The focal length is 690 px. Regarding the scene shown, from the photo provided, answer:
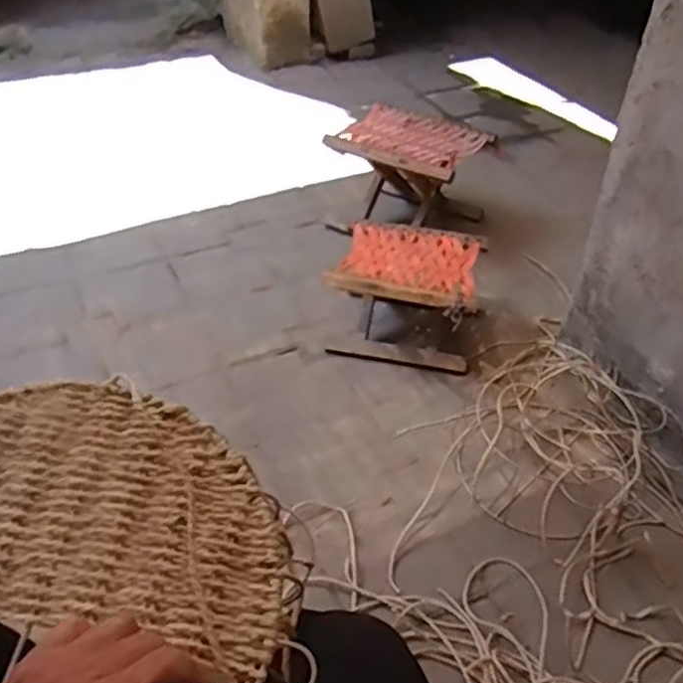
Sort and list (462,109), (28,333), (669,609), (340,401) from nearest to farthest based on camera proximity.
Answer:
(669,609) < (340,401) < (28,333) < (462,109)

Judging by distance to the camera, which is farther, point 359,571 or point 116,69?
point 116,69

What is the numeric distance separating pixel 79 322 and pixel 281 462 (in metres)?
0.571

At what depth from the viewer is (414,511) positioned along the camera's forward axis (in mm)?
1103

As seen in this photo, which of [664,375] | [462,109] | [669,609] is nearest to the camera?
[669,609]

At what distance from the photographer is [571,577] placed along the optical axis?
3.289 ft

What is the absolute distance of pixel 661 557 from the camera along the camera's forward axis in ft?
3.419

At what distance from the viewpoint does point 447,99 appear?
2.507 metres

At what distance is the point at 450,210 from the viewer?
183.8 centimetres

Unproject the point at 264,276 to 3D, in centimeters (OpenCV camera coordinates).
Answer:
(-17.2, -14.5, 158.0)

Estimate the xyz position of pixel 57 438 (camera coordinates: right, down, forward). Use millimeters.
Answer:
(-187, 65, 463)

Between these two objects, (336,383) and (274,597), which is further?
(336,383)

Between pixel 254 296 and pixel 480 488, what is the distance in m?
0.680

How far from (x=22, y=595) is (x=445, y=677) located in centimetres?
64.5

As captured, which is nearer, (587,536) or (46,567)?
(46,567)

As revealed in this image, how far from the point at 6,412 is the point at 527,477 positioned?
2.945ft

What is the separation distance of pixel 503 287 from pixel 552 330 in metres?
0.155

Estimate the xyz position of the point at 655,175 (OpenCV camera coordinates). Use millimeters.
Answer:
(488, -257, 1063)

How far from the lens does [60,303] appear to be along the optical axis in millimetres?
1494

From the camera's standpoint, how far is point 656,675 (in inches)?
35.54

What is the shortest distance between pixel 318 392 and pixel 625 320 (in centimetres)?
57.8

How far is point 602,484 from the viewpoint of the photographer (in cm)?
100.5

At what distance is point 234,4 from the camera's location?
8.533 feet
